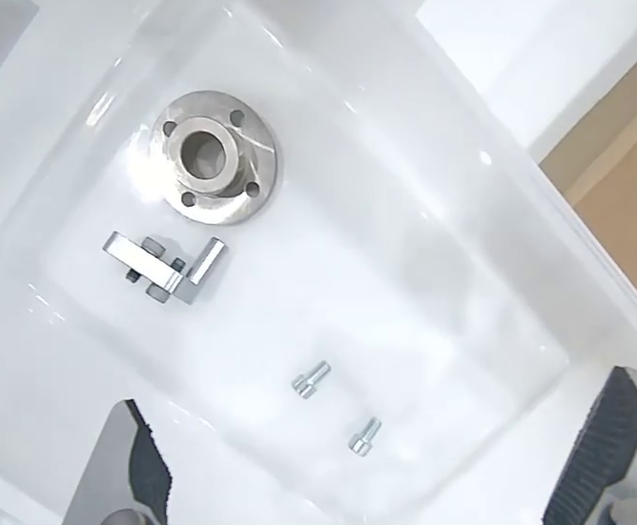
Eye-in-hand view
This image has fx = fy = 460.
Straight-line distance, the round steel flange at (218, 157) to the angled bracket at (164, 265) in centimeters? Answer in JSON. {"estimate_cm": 5.7}
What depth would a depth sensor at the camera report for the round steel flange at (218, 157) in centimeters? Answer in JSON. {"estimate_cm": 23.5}
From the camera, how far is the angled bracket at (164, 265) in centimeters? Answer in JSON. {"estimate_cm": 23.6}
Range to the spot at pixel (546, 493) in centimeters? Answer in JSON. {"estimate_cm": 25.6}
